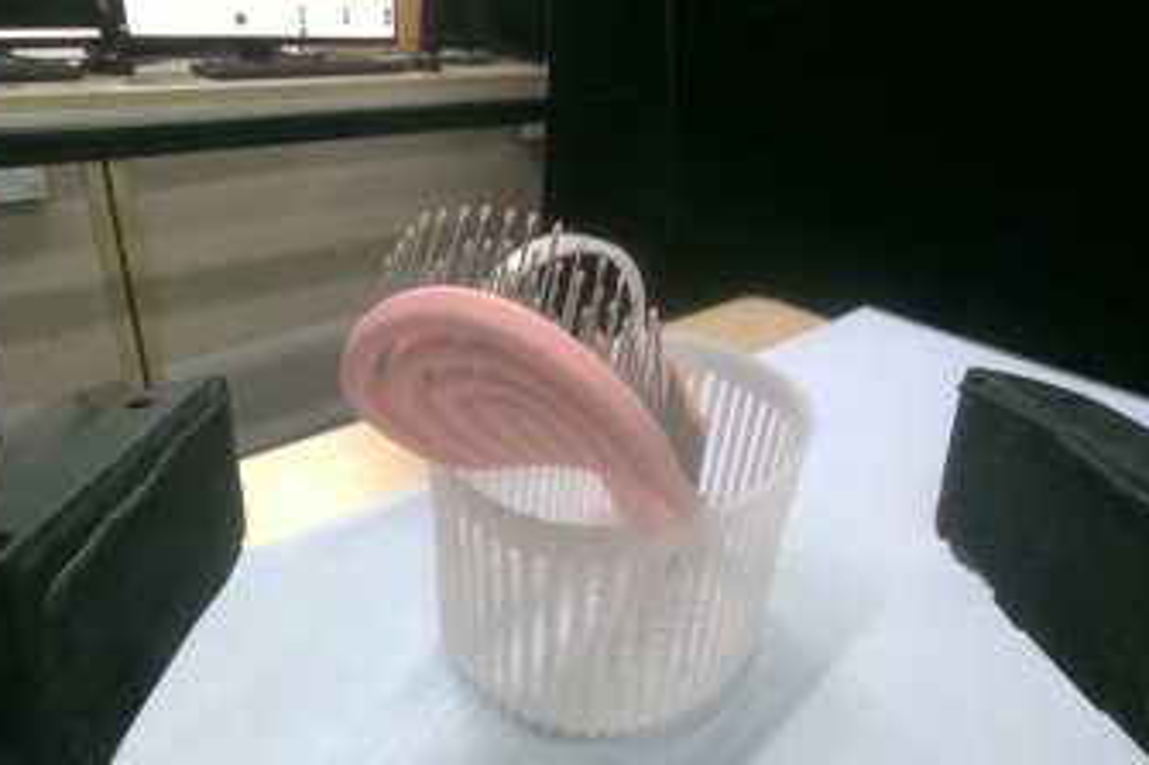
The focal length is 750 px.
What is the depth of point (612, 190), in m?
1.45
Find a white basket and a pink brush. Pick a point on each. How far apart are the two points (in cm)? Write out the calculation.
White basket: pixel (598, 612), depth ≈ 20.8 cm
Pink brush: pixel (502, 379), depth ≈ 14.1 cm
Difference across the image ≈ 7.2 cm
Depth difference = 20.8 − 14.1 = 6.7 cm
Distance = √(difference across the image² + depth difference²) = √(7.2² + 6.7²) = 9.8 cm
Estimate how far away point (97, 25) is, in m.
1.40
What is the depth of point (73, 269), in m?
1.22
